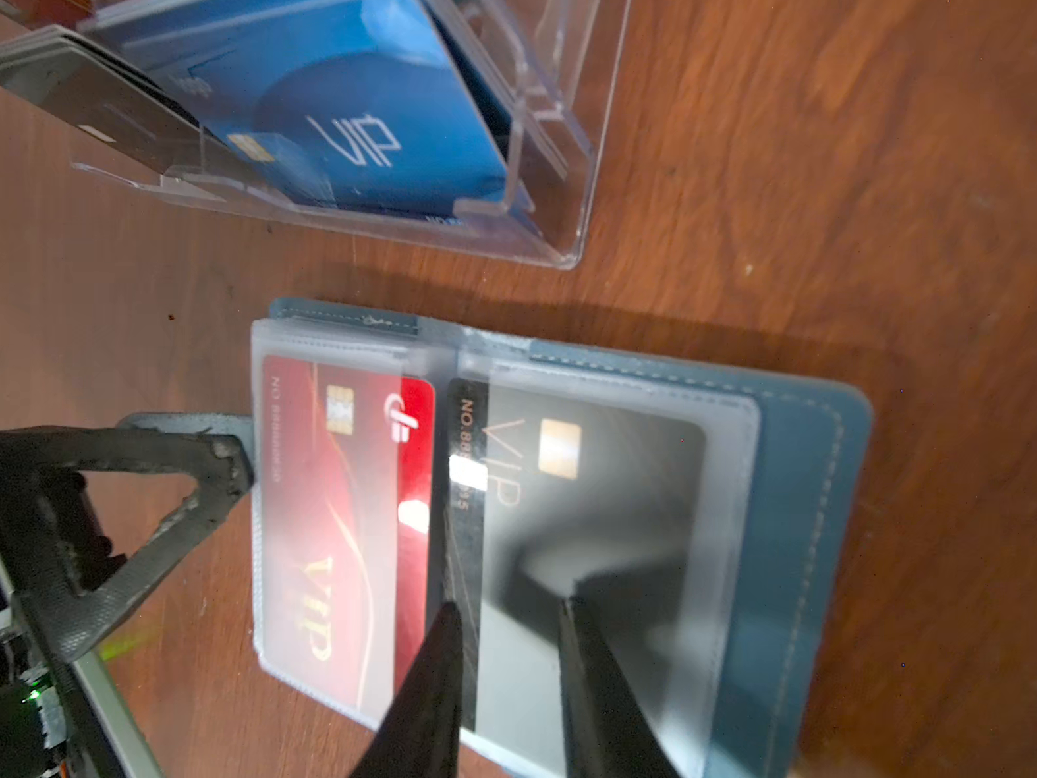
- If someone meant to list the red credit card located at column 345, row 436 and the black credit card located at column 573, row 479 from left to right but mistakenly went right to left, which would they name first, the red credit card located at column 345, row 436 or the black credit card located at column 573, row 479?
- the black credit card
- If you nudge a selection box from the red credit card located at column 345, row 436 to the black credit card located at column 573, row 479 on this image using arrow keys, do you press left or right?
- right
